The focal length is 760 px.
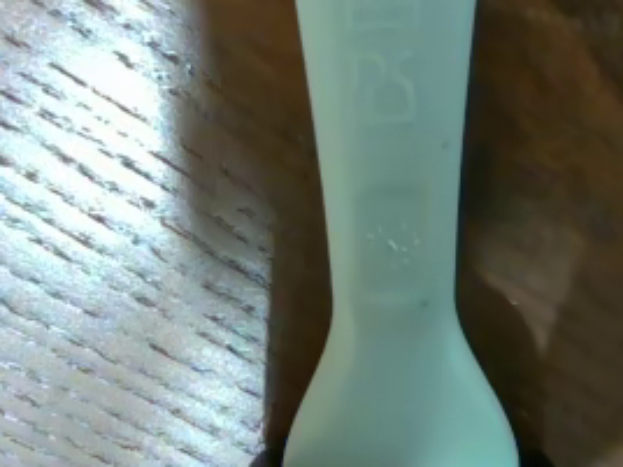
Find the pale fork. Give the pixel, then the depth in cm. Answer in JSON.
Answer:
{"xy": [382, 154], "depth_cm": 7.0}

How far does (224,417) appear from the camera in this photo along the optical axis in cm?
9.4

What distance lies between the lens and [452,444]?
0.270 feet

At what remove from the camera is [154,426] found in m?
0.096

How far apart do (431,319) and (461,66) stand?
0.088ft

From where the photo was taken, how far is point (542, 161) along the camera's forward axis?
0.072 metres

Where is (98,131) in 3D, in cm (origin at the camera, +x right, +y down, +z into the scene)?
(-2.0, -1.0, 7.5)

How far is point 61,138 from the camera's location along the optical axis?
0.076 meters

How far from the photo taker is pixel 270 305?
3.32 inches

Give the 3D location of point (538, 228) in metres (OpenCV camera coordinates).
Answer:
(0.023, -0.001, 0.076)

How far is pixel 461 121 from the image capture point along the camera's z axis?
69 mm

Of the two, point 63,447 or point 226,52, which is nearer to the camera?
point 226,52

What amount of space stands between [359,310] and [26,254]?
0.116 feet

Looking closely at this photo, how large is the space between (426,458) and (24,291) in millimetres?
47

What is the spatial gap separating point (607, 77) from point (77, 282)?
58mm

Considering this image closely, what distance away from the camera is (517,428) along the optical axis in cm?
9.1
